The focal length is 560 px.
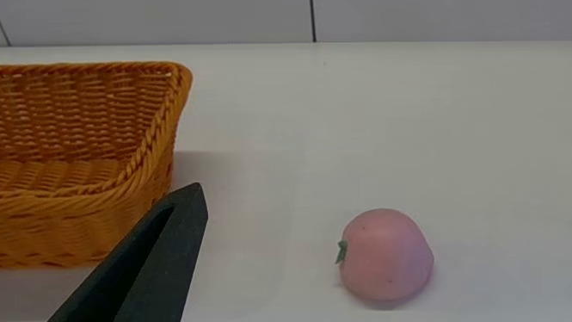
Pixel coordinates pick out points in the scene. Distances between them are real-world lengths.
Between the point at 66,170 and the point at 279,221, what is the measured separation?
0.212m

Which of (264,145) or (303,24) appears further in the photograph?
(303,24)

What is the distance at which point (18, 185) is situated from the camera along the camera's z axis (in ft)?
1.693

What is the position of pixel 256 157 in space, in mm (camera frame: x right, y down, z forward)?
(-25, -2, 521)

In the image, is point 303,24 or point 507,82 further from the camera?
point 303,24

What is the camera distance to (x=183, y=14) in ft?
2.432

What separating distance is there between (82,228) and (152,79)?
0.541 ft

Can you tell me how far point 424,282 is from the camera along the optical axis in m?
0.346

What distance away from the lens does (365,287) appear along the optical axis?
1.131 feet

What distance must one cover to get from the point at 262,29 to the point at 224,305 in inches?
17.60

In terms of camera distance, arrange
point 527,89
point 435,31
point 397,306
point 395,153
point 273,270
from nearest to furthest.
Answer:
point 397,306 → point 273,270 → point 395,153 → point 527,89 → point 435,31

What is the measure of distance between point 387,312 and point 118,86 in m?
0.304

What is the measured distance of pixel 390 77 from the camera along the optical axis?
631mm

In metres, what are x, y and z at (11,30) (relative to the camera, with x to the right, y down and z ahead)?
(-0.351, -0.165, 0.798)

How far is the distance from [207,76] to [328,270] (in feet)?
1.187

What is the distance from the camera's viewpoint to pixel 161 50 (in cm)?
76.2

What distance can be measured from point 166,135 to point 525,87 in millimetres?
386

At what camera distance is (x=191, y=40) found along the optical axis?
76.1cm

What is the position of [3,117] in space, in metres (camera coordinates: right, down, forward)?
(-0.243, -0.035, 0.530)

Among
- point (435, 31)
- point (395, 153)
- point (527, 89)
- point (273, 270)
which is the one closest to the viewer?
point (273, 270)

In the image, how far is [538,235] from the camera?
388mm

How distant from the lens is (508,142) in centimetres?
49.7

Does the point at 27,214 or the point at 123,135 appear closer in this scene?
the point at 27,214
